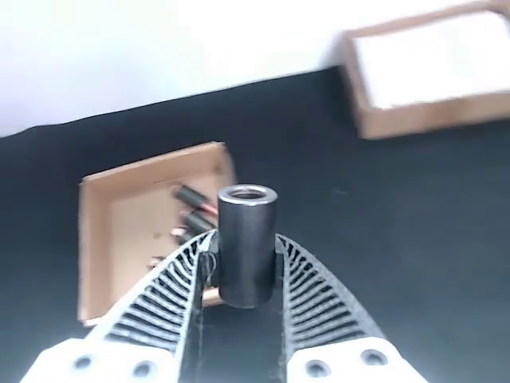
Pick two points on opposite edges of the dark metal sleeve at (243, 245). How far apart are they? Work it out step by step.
Physical size: about 1.9 cm
Opposite edges: (218, 244), (274, 248)
Apparent size = sqrt((274 - 218)^2 + (248 - 244)^2) = 56 px
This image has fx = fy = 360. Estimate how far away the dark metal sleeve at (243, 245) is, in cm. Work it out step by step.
Depth = focal length * physical size / apparent size = 360 * 1.9 / 56 = 12.2 cm
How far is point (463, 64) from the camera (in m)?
0.370
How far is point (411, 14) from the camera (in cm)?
40.9
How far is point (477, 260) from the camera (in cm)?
32.8
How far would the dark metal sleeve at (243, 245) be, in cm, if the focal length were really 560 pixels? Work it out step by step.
Depth = focal length * physical size / apparent size = 560 * 1.9 / 56 = 19.0 cm
